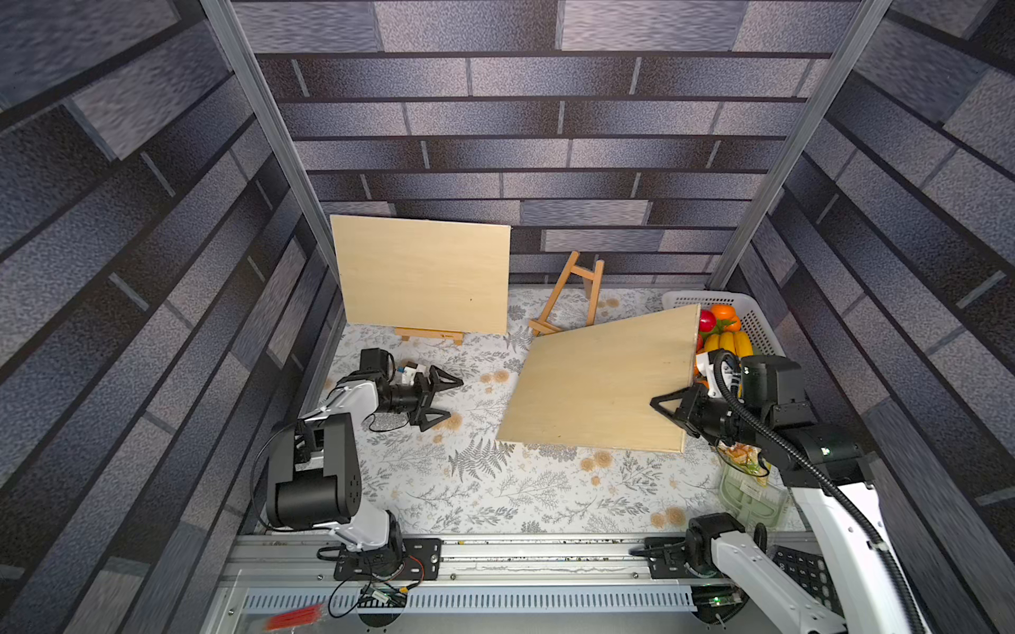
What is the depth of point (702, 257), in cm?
119.6
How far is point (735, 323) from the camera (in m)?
1.04
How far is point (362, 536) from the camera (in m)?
0.57
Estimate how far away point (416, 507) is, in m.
0.82
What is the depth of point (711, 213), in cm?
107.5
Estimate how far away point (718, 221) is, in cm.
109.6
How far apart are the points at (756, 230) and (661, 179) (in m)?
0.32
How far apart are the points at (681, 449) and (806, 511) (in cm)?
16.9
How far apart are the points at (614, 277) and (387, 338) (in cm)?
73.9
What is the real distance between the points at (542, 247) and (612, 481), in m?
0.67
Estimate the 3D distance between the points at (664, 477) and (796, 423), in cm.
43.5
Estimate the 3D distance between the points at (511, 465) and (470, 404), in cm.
18.3
